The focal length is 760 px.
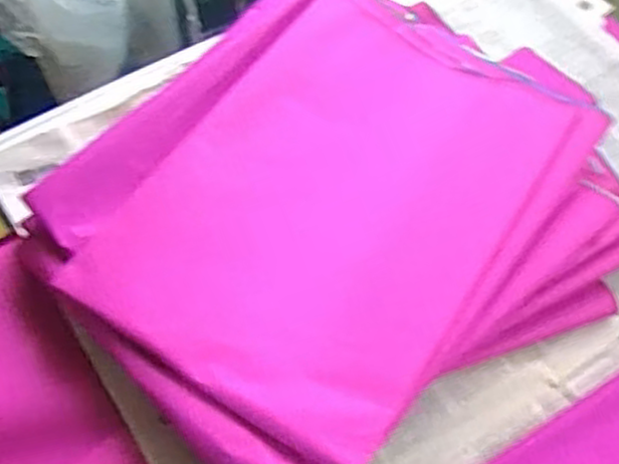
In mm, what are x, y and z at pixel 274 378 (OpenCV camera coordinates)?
(-21, 92, 480)

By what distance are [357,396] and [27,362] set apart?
8.57 inches

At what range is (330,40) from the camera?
2.049ft

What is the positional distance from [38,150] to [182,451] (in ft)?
0.846

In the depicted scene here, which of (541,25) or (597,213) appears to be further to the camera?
(541,25)

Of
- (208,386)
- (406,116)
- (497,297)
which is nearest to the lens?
(208,386)

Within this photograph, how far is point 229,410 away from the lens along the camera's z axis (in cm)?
47.5

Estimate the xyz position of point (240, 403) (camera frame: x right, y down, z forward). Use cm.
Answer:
(-4.2, 10.6, 47.4)

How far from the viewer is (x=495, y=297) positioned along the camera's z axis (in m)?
0.532

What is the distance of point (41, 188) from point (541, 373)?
15.03 inches

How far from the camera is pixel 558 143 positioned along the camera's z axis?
0.588 meters

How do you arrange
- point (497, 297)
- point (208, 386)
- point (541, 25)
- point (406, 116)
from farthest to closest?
1. point (541, 25)
2. point (406, 116)
3. point (497, 297)
4. point (208, 386)

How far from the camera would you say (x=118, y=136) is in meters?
0.540

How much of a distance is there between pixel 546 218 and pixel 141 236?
0.295 metres

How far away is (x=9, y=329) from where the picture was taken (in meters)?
0.513

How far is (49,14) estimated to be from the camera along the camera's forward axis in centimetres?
111.8

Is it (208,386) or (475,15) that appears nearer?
(208,386)

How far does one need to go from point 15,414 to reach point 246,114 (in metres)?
0.261

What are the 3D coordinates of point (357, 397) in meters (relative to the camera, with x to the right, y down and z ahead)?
(0.031, 0.104, 0.478)

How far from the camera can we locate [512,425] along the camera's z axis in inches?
21.80

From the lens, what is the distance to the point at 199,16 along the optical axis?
3.759 feet

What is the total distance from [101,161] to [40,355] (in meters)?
0.136

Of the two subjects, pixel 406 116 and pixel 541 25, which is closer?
pixel 406 116
